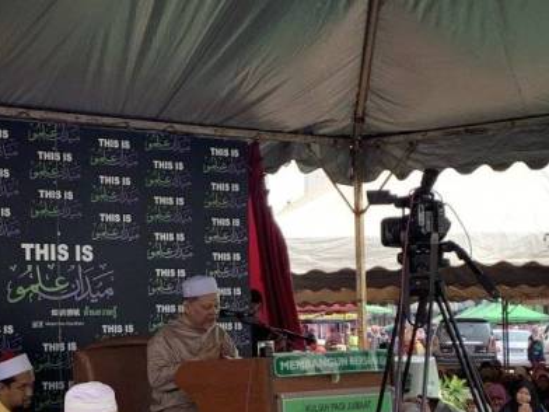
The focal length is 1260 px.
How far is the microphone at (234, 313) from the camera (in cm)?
824.2
